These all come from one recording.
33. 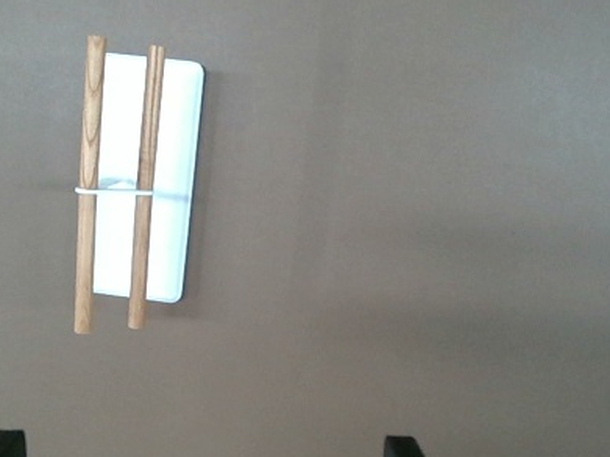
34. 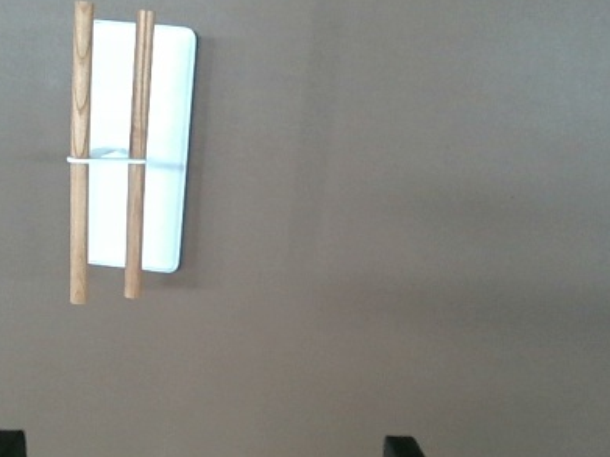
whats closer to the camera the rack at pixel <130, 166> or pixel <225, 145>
the rack at pixel <130, 166>
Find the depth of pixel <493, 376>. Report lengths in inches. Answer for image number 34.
~25.3 inches
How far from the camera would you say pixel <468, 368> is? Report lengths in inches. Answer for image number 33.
~25.0 inches
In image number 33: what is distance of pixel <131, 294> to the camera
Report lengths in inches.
~20.1 inches
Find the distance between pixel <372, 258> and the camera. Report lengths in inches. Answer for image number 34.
~24.3 inches
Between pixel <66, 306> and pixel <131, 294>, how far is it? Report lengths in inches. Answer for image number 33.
~5.7 inches
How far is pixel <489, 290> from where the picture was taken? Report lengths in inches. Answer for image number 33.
~24.6 inches
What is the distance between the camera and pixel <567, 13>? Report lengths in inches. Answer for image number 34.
~22.8 inches
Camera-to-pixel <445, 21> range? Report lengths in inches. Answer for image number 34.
~22.7 inches
